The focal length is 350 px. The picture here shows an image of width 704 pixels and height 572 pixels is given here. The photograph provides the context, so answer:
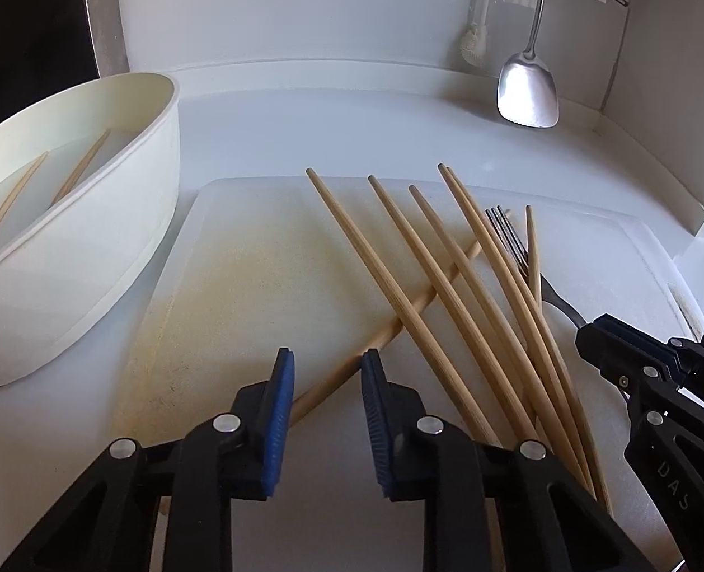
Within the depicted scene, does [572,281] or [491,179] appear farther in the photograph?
[491,179]

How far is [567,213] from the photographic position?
9.03 inches

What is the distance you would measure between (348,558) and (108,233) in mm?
158

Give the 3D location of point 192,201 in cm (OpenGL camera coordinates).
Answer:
(-10.8, 5.7, -21.1)

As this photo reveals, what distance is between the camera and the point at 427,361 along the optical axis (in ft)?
0.447

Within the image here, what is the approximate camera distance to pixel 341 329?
14.8 centimetres

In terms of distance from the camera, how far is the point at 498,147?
313 mm

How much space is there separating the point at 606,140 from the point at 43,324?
70.9 cm

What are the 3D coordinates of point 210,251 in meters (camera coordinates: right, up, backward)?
(-0.076, 0.018, -0.173)

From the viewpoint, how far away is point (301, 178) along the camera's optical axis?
223 millimetres

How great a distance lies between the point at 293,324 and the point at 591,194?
321 millimetres

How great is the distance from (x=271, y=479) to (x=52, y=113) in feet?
1.240

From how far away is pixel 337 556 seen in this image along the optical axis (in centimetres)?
8.8

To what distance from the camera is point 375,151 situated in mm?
273

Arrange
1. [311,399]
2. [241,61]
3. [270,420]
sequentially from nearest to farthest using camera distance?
[270,420] → [311,399] → [241,61]

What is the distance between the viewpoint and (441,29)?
0.350 meters

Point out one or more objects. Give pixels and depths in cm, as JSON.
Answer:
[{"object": "white oval bowl", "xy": [121, 212], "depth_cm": 12.4}, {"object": "white cutting board", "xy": [238, 268], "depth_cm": 16.6}, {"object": "white brush", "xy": [475, 40], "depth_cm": 34.6}, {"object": "metal spatula", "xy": [529, 89], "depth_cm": 33.3}]

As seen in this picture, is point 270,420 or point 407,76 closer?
point 270,420
